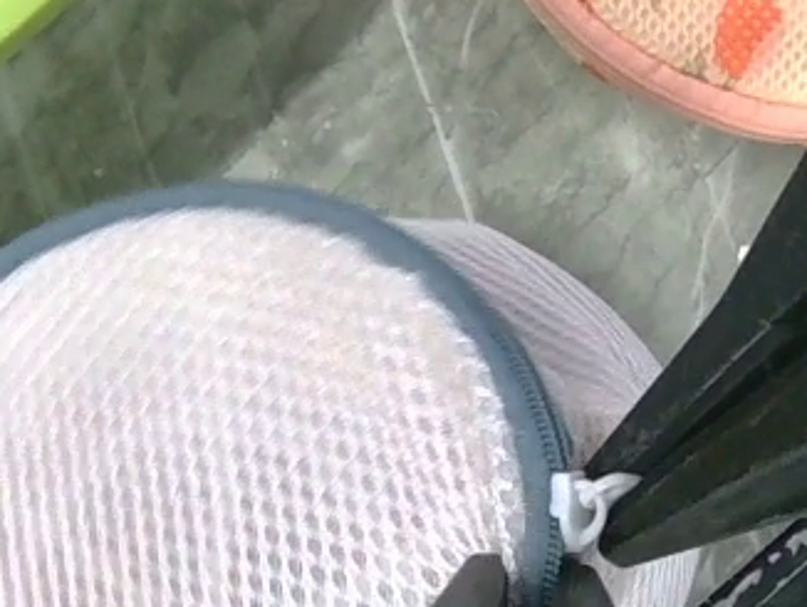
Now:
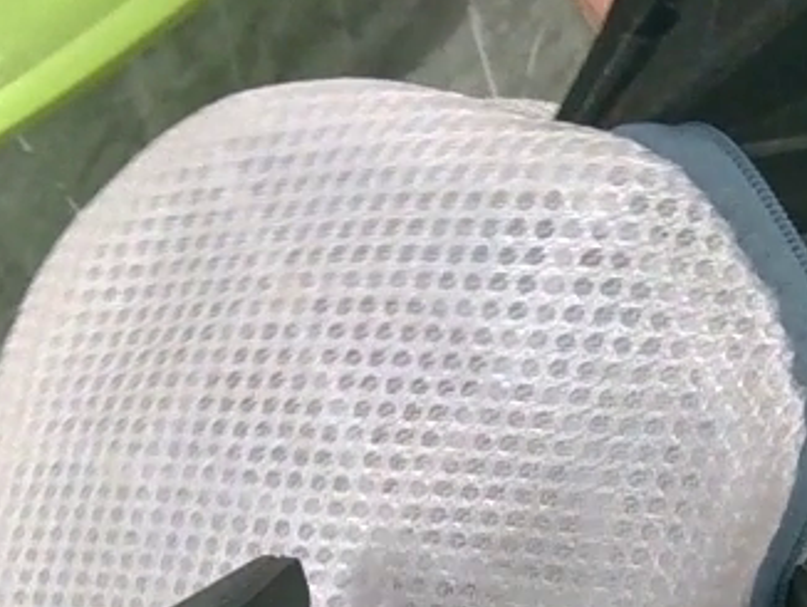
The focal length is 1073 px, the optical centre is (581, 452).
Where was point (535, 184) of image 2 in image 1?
moved
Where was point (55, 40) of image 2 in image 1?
out of view
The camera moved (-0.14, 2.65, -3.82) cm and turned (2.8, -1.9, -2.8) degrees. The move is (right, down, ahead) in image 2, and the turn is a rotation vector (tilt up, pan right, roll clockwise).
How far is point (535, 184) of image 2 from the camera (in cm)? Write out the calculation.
Match in image 1: it moved, so can't triangulate
Depth by eye ≈ 15.0 cm
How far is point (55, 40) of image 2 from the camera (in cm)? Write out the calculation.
Match in image 1: out of view, so can't triangulate
Depth by eye ≈ 31.2 cm
